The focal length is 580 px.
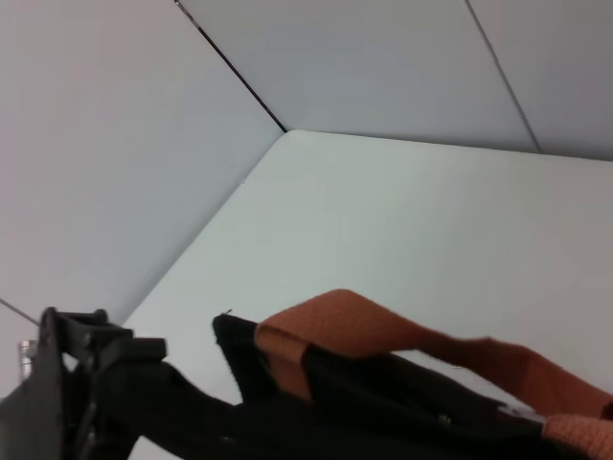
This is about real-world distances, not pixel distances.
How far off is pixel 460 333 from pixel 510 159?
0.185 m

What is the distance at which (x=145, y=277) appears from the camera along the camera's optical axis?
2.520 feet

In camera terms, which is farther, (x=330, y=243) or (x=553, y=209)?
(x=330, y=243)

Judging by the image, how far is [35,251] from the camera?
2.195ft

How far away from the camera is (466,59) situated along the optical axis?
18.90 inches

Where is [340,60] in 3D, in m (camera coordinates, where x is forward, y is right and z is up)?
(0.595, 0.028, 0.175)

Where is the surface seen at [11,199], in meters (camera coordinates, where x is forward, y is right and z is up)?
(0.639, -0.329, 0.035)

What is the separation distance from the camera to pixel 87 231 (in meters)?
0.703

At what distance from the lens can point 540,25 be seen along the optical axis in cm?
40.2

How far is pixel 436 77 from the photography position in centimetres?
52.5

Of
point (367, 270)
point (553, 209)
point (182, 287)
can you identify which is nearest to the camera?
point (553, 209)

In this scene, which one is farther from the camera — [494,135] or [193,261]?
[193,261]

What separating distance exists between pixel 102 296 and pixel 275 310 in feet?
0.864

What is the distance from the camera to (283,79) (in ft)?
2.311

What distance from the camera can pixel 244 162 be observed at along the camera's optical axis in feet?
2.702

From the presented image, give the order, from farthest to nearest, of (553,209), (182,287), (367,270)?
(182,287)
(367,270)
(553,209)

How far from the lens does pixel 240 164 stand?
821mm

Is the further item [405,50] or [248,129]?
[248,129]

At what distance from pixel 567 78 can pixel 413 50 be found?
13.5 cm

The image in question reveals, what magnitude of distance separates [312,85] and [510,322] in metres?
0.369

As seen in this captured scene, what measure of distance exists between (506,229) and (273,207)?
1.056 feet

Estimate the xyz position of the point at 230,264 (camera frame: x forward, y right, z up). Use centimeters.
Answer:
(70.6, -10.1, -4.1)

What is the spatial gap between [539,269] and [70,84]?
523 mm
